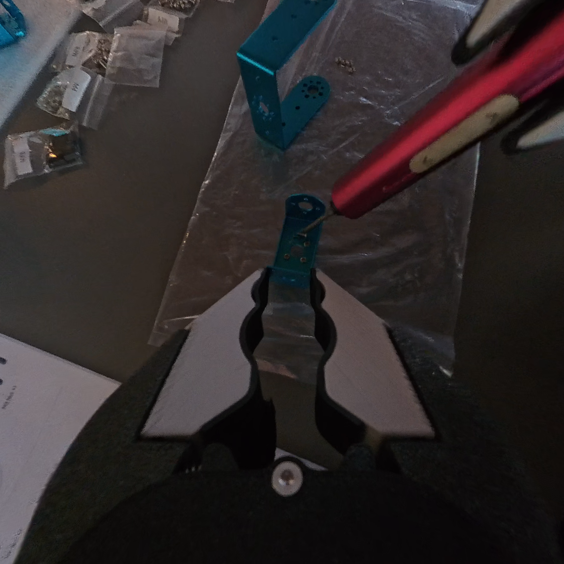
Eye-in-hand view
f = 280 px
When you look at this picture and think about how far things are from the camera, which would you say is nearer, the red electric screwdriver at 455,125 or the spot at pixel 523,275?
the red electric screwdriver at 455,125
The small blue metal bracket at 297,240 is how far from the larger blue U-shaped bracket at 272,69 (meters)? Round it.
0.09 m
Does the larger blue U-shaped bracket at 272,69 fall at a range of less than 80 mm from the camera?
no
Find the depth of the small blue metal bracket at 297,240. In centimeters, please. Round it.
16 cm
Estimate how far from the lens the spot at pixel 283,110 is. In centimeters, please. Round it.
21 cm
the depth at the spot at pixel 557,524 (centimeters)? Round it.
12 cm
